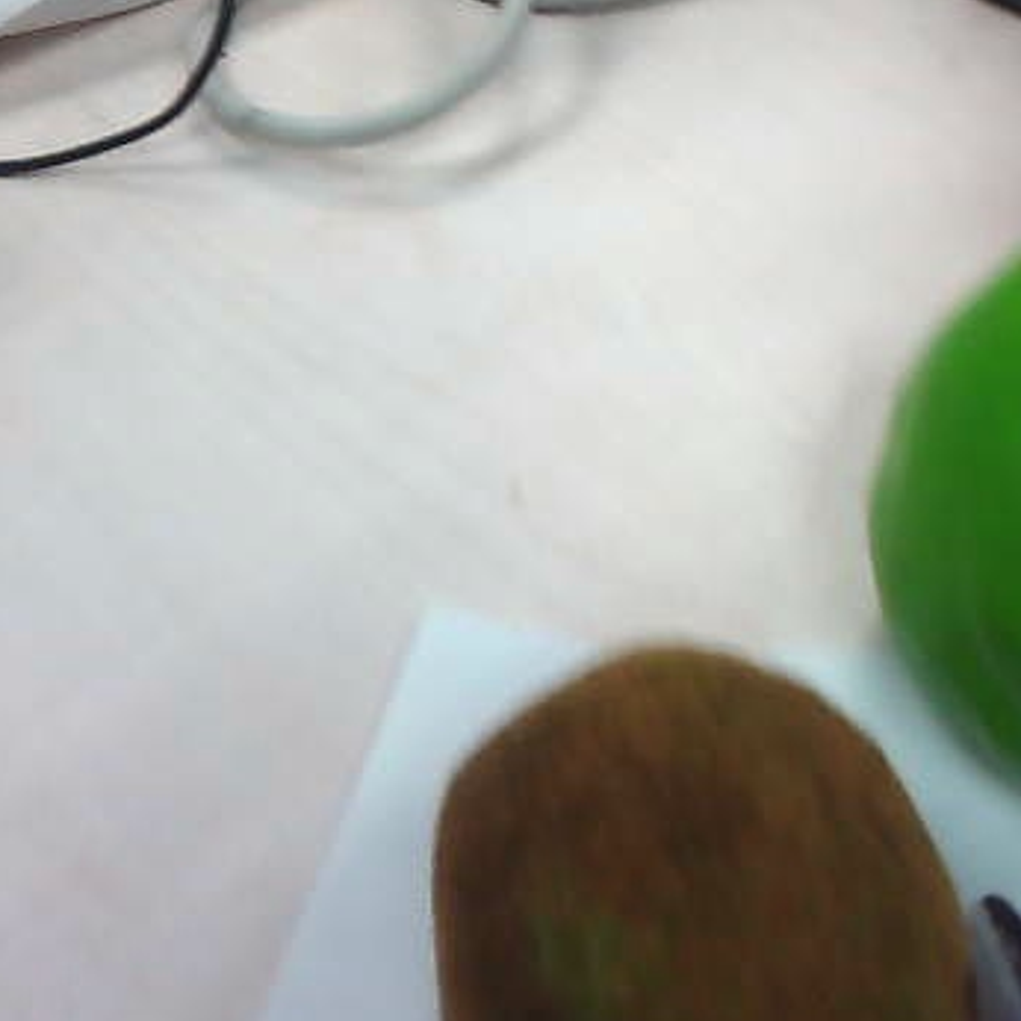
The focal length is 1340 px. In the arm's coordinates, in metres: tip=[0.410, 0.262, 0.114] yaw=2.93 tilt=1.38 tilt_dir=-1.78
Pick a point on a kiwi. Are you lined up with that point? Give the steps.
Kiwi: at (700, 898)
Where the gripper would land if lowered straight down: below the image
Offset right in the image ~ 0.021 m
Offset up in the image ~ 0.016 m
Image right, in the arm's axes = (cos(yaw), sin(yaw)) = (cos(2.93), sin(2.93)) = (-0.978, 0.210)
Image up, in the arm's axes = (-sin(yaw), cos(yaw)) = (-0.210, -0.978)
Move = offset right * image right + offset up * image up = 0.021 * (-0.978, 0.210) + 0.016 * (-0.210, -0.978) = (-0.024, -0.011) m
Goal = tip + move = (0.410, 0.262) + (-0.024, -0.011) = (0.386, 0.251) m
Distance to move = sqrt((-0.024)**2 + (-0.011)**2) = 0.026 m
Lined up (within 0.02 m)? 0.026 >= 0.02, so no
